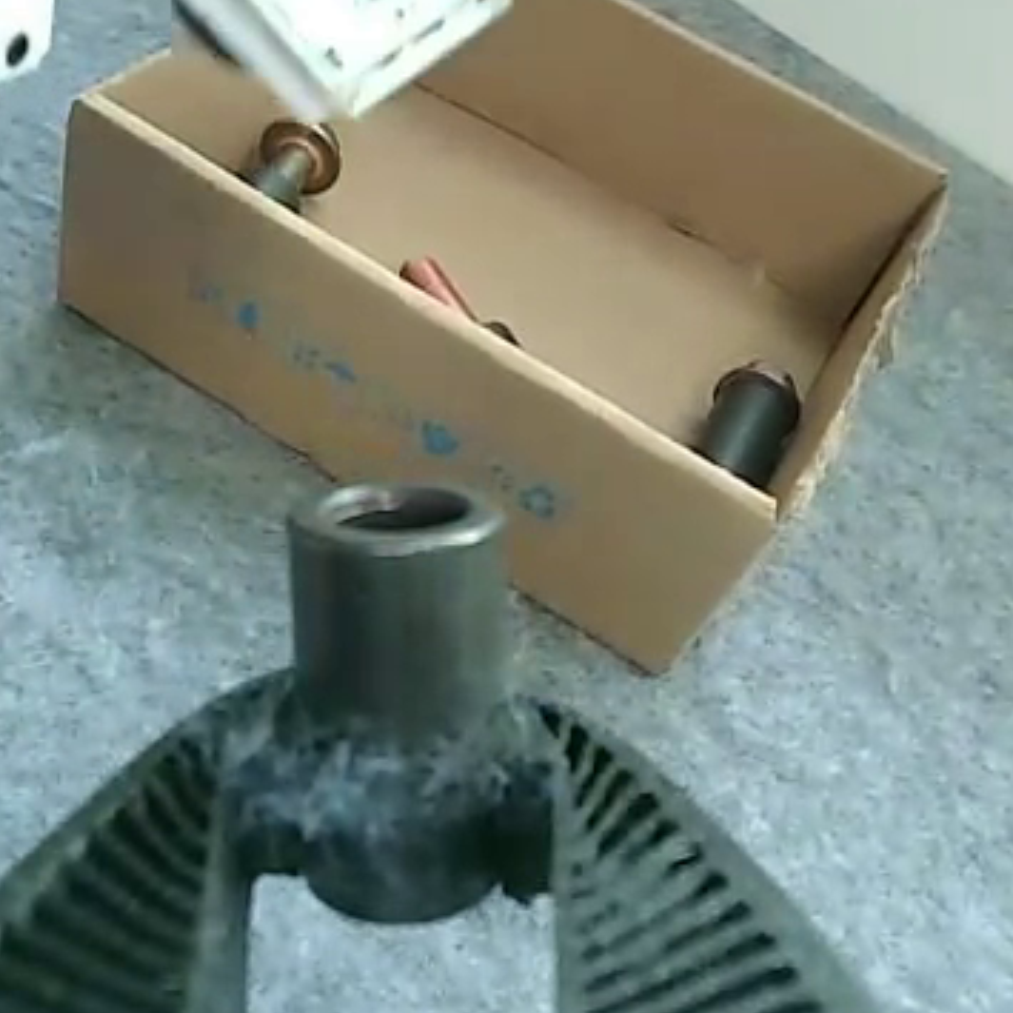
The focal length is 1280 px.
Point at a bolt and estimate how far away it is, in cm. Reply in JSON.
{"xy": [295, 166], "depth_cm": 31.1}
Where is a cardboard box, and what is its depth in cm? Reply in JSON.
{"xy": [626, 192], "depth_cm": 35.5}
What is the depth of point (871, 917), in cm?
23.4
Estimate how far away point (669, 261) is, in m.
0.353
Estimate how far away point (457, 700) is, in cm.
10.4
